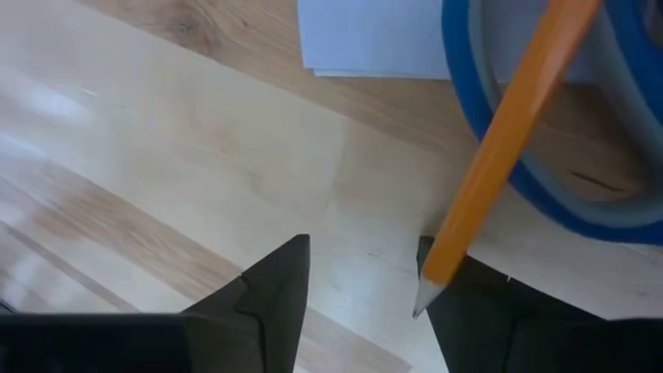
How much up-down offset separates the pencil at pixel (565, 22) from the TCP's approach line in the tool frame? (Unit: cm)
up: 6.1 centimetres
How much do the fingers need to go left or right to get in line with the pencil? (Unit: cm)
right: 2.3 centimetres
